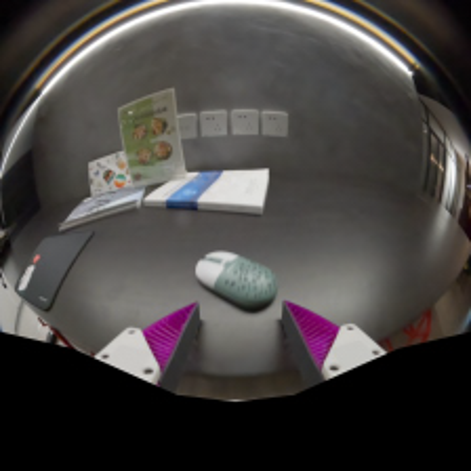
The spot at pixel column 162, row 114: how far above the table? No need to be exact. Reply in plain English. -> It's 0.24m up.
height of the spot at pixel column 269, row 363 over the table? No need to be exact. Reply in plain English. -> It's 0.00m up.
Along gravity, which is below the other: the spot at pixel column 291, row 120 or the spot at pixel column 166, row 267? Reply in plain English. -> It's the spot at pixel column 166, row 267.
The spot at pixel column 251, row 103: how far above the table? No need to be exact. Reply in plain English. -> Its height is 0.26m.
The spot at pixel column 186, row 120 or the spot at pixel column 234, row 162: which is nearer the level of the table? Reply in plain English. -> It's the spot at pixel column 234, row 162.
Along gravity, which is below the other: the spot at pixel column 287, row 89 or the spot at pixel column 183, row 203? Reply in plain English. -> It's the spot at pixel column 183, row 203.
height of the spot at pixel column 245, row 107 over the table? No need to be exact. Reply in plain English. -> Its height is 0.25m.
